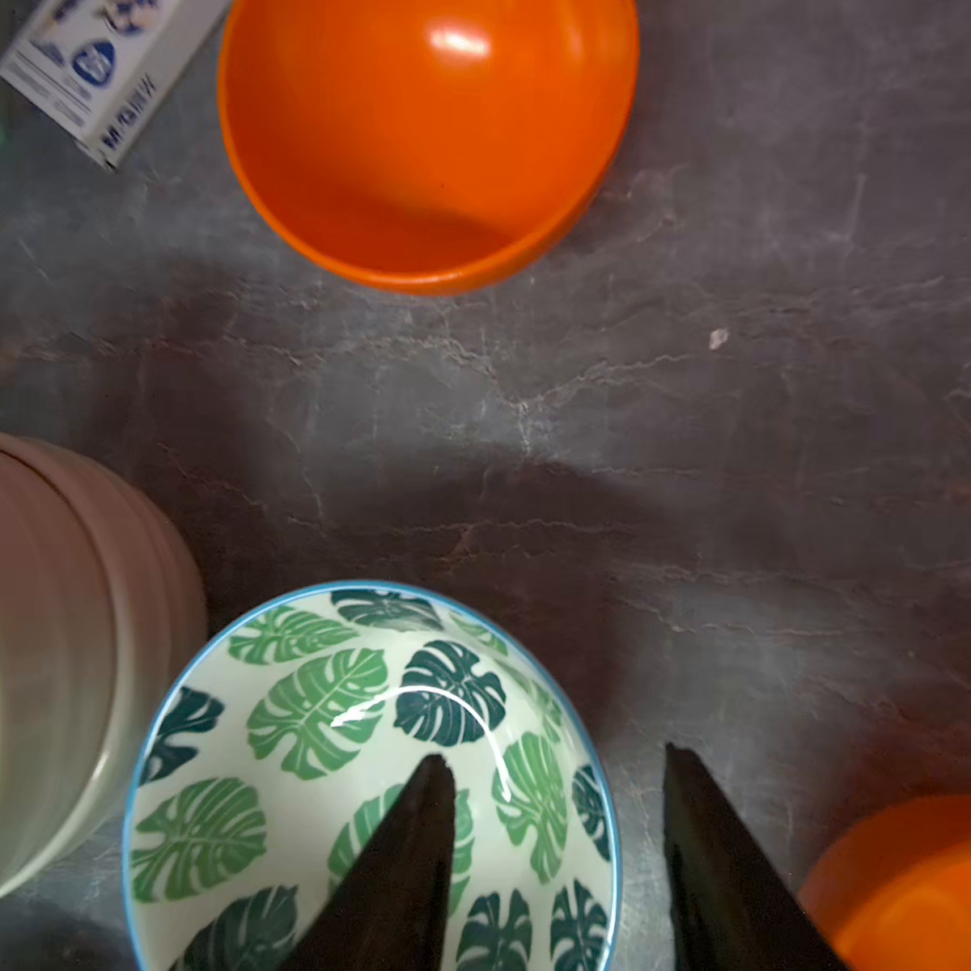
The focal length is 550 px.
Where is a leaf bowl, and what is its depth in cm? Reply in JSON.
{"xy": [362, 676], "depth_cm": 17.3}
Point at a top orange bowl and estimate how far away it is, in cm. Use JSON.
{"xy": [421, 123], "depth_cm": 18.6}
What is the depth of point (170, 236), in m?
0.207
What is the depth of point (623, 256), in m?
0.190
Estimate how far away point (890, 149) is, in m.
0.183
